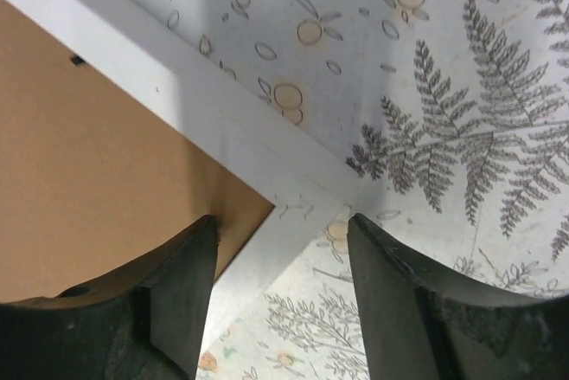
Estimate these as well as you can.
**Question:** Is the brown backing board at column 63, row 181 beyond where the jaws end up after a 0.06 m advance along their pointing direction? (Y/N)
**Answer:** N.

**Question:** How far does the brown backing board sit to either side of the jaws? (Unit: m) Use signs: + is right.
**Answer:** -0.103

